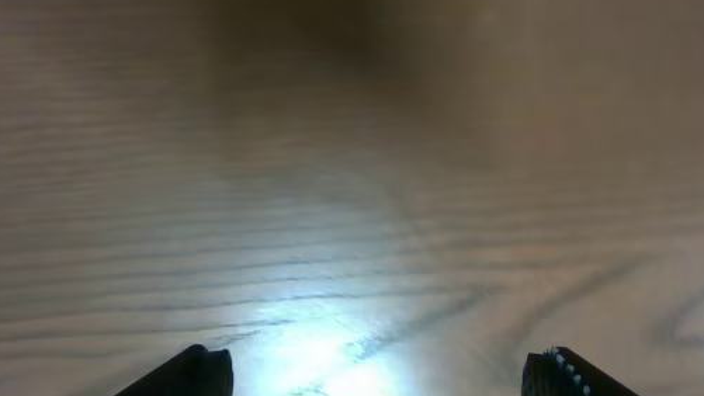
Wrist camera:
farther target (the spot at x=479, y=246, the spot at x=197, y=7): the spot at x=479, y=246
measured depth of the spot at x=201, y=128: 0.192m
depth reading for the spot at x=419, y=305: 0.215m
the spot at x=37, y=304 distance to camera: 0.192m
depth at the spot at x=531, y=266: 0.220m
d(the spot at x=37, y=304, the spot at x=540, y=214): 0.225m
